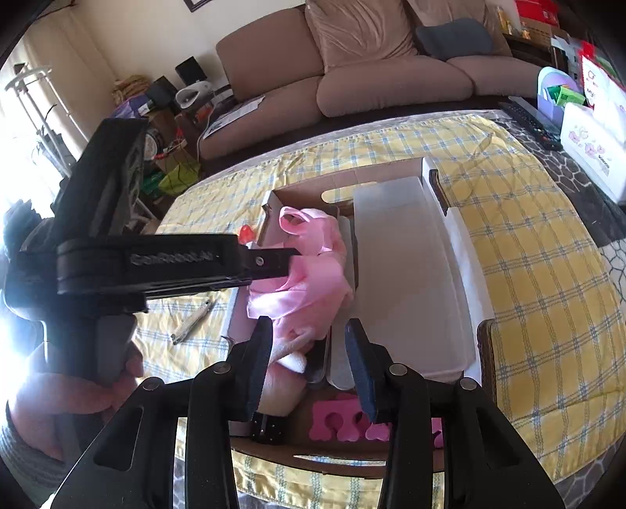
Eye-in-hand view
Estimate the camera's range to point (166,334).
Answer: About 280 mm from the camera.
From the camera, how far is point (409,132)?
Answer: Looks like 347 mm.
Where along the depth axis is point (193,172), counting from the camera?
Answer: 1195 mm.
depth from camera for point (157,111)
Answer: Somewhere near 1242 mm.
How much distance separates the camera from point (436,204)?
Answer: The depth is 185 mm.
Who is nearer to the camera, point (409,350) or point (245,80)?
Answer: That's point (409,350).
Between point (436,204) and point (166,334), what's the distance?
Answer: It comes to 354 mm.
